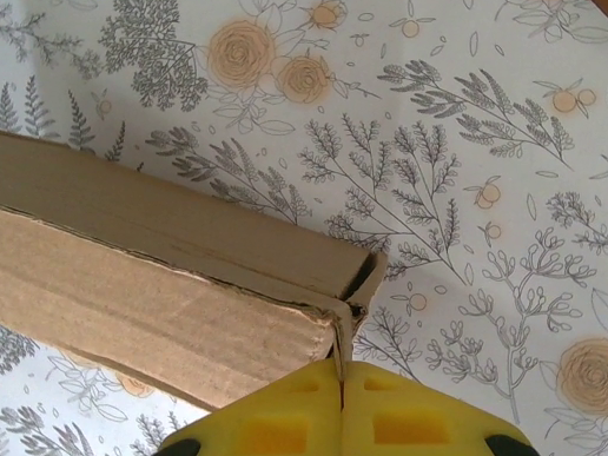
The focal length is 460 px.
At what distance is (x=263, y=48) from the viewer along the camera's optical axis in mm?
264

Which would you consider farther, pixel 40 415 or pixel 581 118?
pixel 40 415

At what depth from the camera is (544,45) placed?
228 millimetres

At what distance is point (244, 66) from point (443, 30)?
0.374 ft

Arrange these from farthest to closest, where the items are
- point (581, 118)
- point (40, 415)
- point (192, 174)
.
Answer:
point (40, 415), point (192, 174), point (581, 118)

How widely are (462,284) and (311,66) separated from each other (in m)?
0.146

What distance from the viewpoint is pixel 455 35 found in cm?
23.8

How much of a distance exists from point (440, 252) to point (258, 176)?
110 millimetres

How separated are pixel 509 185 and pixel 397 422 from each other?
0.636 feet

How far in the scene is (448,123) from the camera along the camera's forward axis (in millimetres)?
241

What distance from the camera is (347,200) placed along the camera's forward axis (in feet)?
0.835

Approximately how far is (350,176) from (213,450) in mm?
202

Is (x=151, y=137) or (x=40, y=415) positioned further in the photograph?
(x=40, y=415)

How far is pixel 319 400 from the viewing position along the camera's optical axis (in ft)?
0.247

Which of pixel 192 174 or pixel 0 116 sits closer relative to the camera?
pixel 192 174

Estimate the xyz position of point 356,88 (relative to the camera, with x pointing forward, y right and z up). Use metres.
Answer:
(0.252, 0.029, 0.077)

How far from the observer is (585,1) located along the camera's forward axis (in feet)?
0.730

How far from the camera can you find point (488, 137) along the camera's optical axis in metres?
0.236

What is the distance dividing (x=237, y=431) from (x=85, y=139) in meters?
0.270

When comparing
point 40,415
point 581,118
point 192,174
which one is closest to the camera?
point 581,118

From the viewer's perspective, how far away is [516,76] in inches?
9.11

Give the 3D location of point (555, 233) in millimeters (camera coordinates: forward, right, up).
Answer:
(229, 130, -3)

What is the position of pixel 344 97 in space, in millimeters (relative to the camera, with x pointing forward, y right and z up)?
(253, 23, 73)
